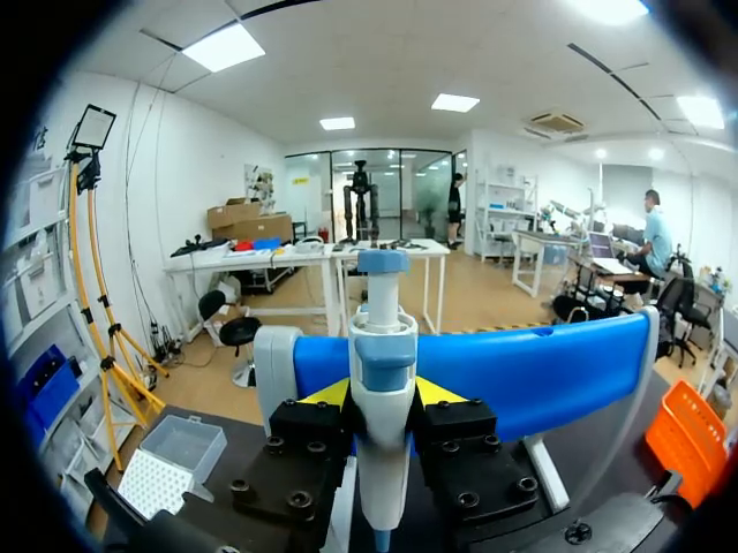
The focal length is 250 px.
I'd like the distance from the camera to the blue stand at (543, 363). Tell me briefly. Estimated at 0.11 m.
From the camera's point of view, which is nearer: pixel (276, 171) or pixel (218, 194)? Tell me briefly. Pixel (218, 194).
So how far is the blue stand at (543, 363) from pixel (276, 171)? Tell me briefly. Approximately 5.52 m.
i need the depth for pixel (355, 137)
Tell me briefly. 4.77 m, roughly.
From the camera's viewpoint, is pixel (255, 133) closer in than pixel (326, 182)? yes
